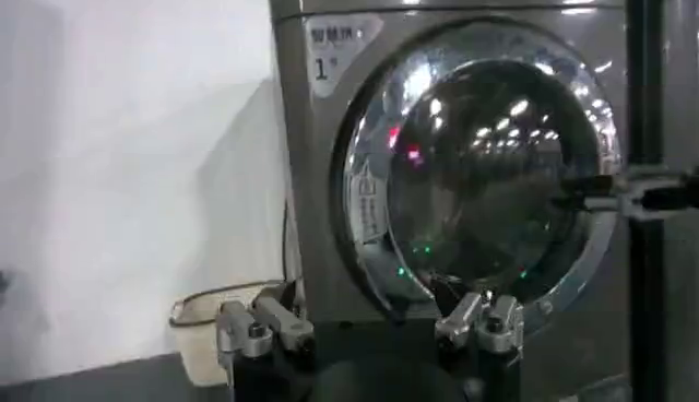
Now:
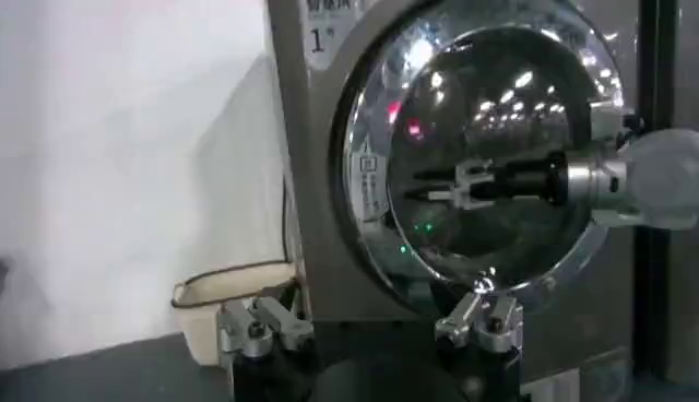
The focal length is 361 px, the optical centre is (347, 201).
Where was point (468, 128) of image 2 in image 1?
[465, 153]
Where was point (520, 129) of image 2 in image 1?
[516, 155]
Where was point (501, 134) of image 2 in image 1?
[498, 160]
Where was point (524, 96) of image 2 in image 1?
[520, 124]
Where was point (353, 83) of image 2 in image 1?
[354, 110]
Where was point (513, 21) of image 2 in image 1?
[507, 54]
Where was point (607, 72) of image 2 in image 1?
[599, 103]
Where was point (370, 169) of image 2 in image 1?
[369, 193]
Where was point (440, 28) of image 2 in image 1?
[438, 60]
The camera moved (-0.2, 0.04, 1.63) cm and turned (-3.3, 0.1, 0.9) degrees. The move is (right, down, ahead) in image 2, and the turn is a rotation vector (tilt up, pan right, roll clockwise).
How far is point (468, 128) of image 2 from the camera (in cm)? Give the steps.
Same point in image 1: (465, 153)
Lens distortion: small
Corrected for the turn = (465, 153) rotated by (3.3, -0.1, -0.9) degrees = (464, 130)
Parallax in x = 464 - 468 = -4 px, too small to triangulate
Estimated depth: about 62.7 cm
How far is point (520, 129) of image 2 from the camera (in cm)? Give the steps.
Same point in image 1: (516, 155)
Lens distortion: small
Corrected for the turn = (516, 155) rotated by (3.3, -0.1, -0.9) degrees = (516, 131)
Parallax in x = 516 - 520 = -4 px, too small to triangulate
Estimated depth: about 64.0 cm
